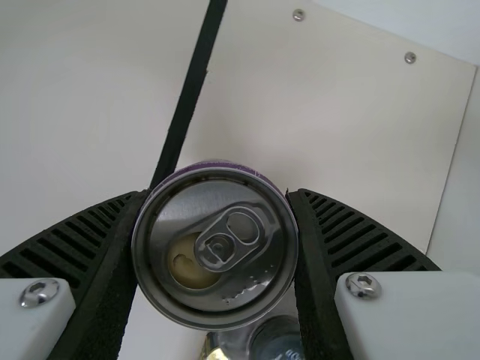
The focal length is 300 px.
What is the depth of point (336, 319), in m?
0.063
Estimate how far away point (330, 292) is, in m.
0.070
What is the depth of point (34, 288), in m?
0.064
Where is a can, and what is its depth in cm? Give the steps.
Location: (215, 234)
Opposite edges: (215, 160), (215, 330)
Apparent size = 330 - 160 = 170 px
Actual size ≈ 5.5 cm
Depth = focal length · actual size / apparent size = 300 · 5.5 / 170 = 9.7 cm
